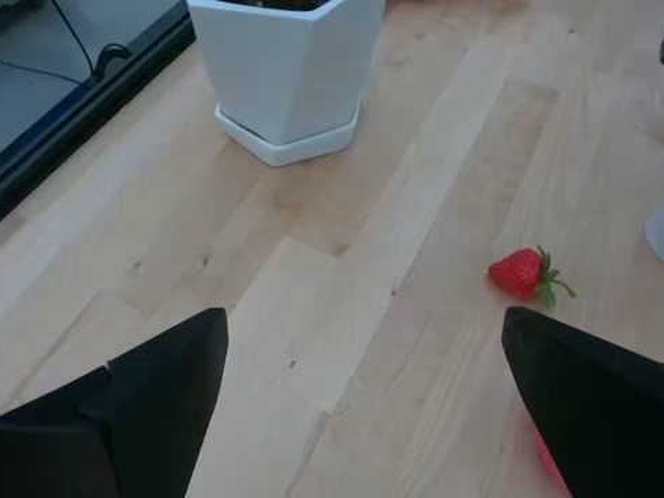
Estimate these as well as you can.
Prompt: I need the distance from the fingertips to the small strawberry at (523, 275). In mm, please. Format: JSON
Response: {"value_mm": 222}

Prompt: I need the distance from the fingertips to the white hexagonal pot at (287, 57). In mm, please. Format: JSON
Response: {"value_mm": 223}

